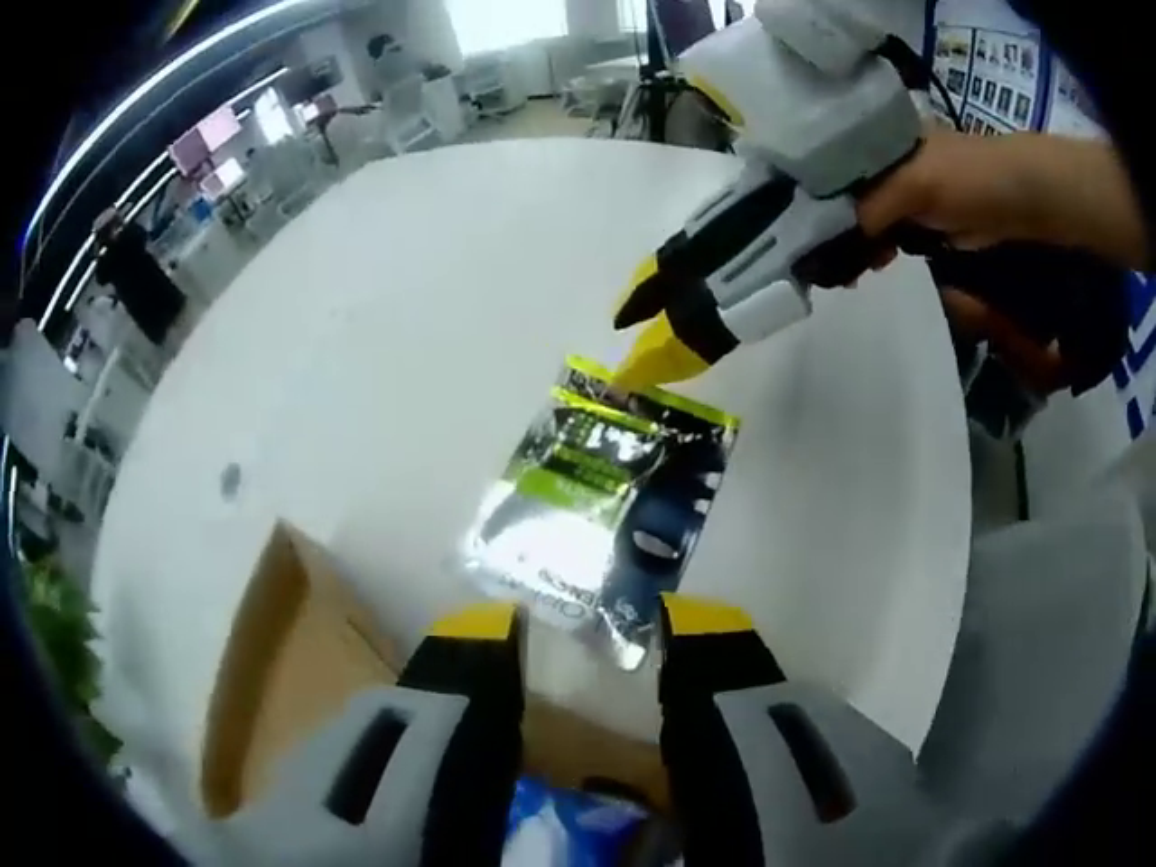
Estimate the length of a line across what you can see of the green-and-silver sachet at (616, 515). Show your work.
Real size ~ 11.9 cm
Edge pixels: (508, 467), (693, 549)
Size in pixels = sqrt((693 - 508)**2 + (549 - 467)**2) = 202 px
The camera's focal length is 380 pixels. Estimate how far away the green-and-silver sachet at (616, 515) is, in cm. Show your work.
Depth = focal length * real size / size in pixels = 380 * 11.9 / 202 = 22.4 cm
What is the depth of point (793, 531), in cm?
19.2
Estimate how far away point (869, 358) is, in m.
0.244
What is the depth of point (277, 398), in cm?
28.8
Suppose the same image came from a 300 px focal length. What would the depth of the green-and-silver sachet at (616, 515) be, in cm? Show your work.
Depth = focal length * real size / size in pixels = 300 * 11.9 / 202 = 17.7 cm
